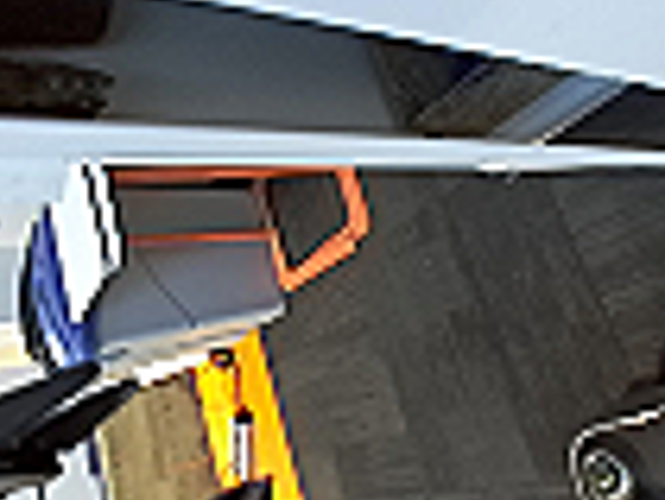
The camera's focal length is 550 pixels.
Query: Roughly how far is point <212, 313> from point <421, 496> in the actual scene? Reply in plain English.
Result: Just about 0.76 m.
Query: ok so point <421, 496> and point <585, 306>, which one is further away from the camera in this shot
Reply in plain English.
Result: Looks like point <421, 496>.
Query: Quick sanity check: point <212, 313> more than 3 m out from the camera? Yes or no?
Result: no
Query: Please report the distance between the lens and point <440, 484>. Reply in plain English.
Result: Depth: 1.34 m.
